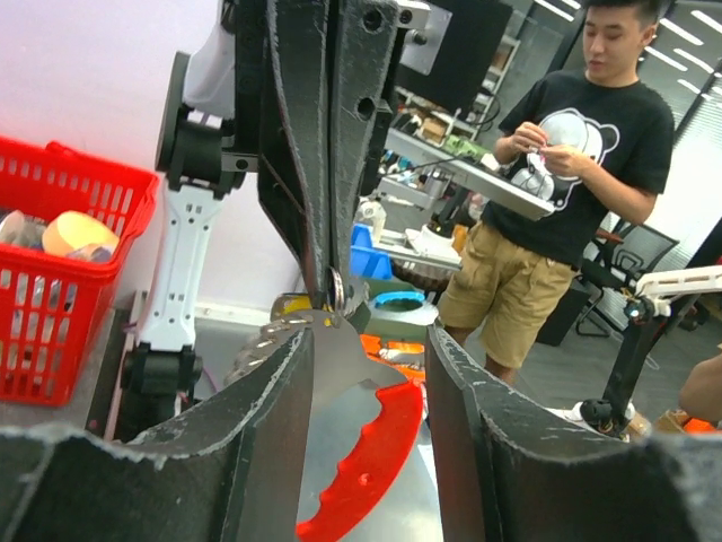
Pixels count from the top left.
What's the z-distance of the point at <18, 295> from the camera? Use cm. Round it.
53 centimeters from the camera.
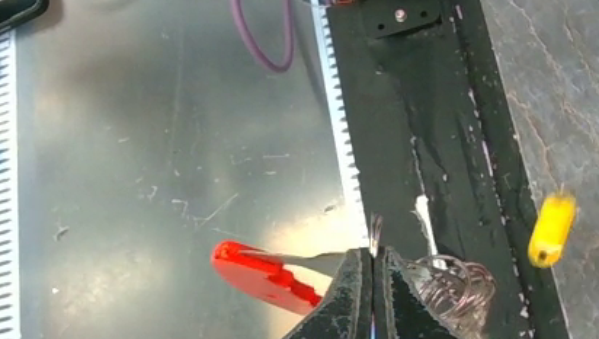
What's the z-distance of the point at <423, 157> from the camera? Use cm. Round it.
53 centimeters from the camera.
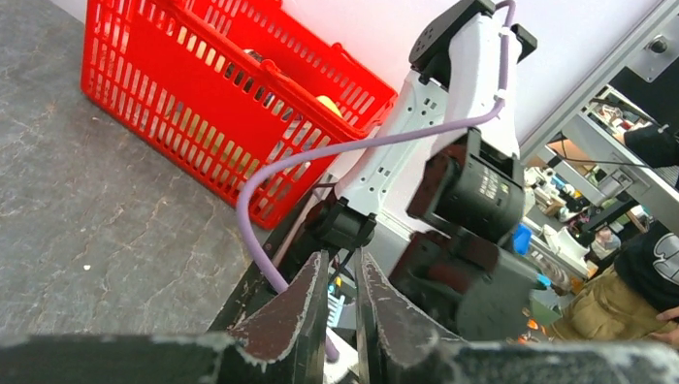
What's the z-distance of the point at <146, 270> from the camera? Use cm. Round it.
51 centimeters from the camera.
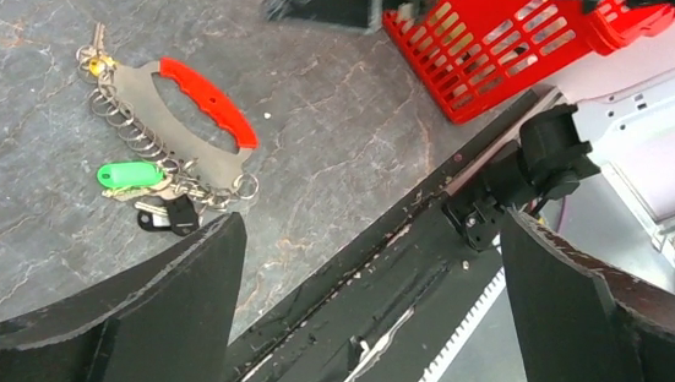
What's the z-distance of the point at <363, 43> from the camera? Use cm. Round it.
65 centimeters from the camera.
